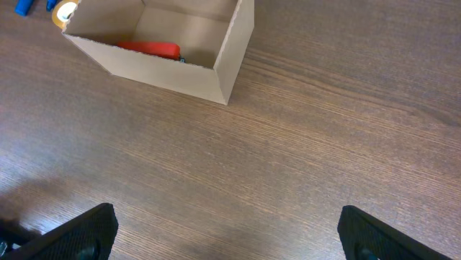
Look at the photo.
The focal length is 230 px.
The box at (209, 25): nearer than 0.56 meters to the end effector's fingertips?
yes
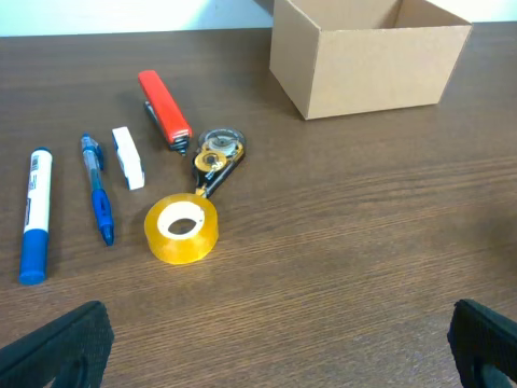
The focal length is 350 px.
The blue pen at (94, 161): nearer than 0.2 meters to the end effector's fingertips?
no
